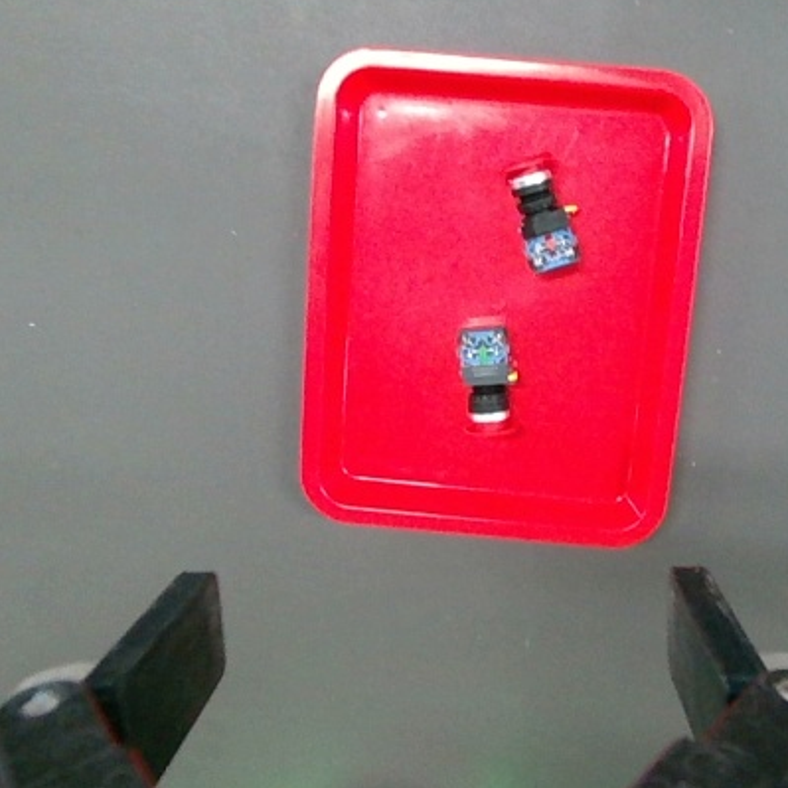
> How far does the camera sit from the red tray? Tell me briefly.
That's 54.8 centimetres.
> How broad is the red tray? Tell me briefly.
Best guess: 26.6 centimetres.
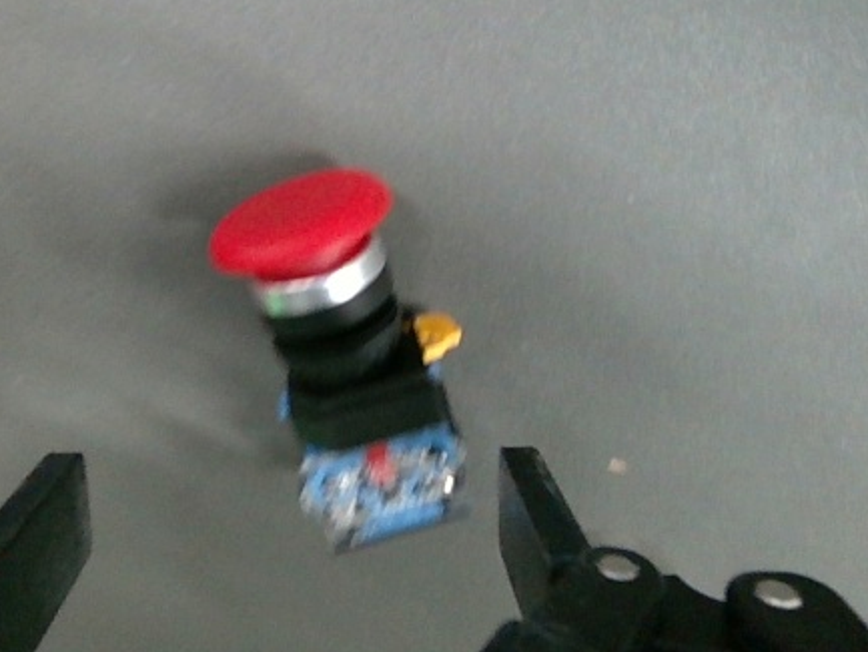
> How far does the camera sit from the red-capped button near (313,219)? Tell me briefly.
That's 15.3 centimetres.
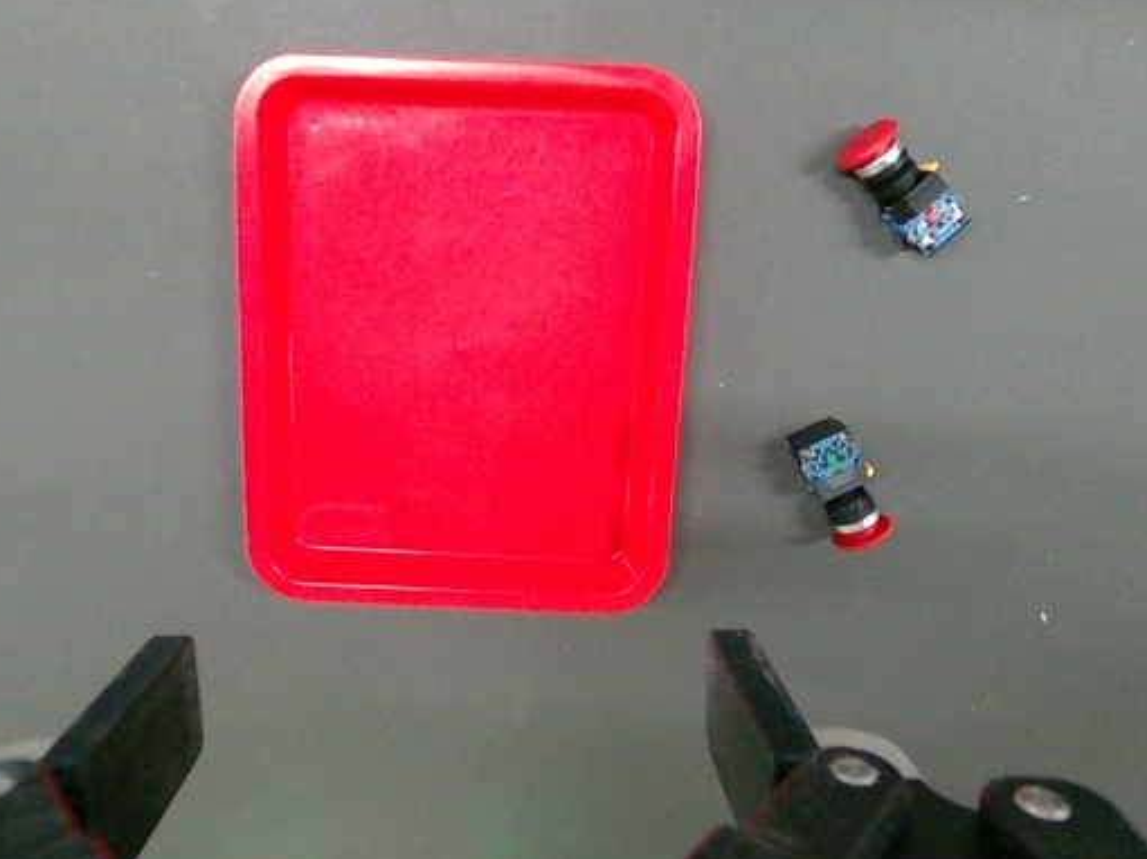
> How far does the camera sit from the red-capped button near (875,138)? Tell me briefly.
That's 48.9 centimetres.
